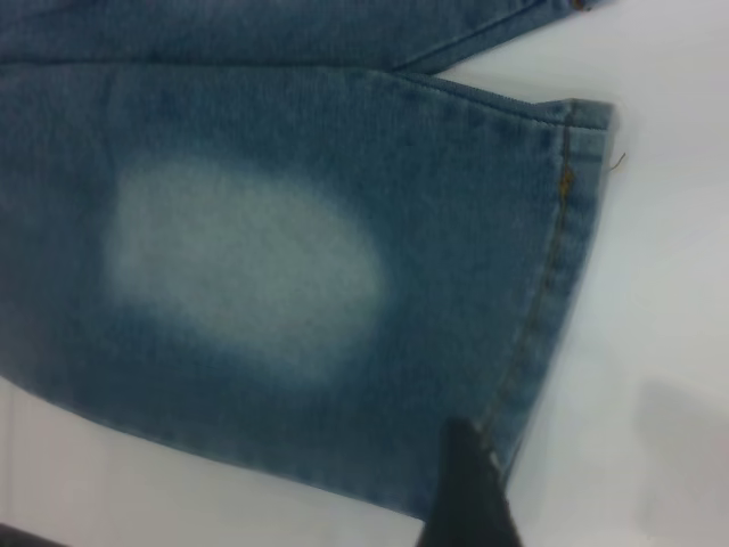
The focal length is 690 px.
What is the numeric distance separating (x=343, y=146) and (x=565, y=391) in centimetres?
14.3

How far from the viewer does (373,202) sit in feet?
1.019

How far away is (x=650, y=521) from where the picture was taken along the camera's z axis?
0.842 feet

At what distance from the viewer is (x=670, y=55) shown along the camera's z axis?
10.43 inches

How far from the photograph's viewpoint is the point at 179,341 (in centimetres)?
35.4

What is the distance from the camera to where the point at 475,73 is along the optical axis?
297 millimetres

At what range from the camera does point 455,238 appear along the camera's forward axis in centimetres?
29.2

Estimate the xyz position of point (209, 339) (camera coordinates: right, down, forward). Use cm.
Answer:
(-7.4, 3.0, 34.6)

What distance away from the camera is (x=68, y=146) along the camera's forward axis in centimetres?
39.1

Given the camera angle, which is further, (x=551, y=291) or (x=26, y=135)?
(x=26, y=135)

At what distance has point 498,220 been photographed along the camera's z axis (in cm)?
28.4

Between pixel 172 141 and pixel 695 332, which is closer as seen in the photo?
pixel 695 332

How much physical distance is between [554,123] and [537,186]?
0.97 inches

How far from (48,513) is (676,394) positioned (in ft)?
1.094

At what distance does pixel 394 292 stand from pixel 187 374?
0.394ft

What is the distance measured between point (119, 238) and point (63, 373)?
8.3 cm

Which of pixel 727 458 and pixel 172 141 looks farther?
pixel 172 141

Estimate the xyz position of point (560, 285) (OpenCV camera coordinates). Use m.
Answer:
(0.079, 0.002, 0.272)

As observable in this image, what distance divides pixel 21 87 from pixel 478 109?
10.89 inches

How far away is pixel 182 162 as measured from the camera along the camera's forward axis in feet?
1.176

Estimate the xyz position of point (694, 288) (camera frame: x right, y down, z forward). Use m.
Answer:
(0.123, 0.003, 0.256)
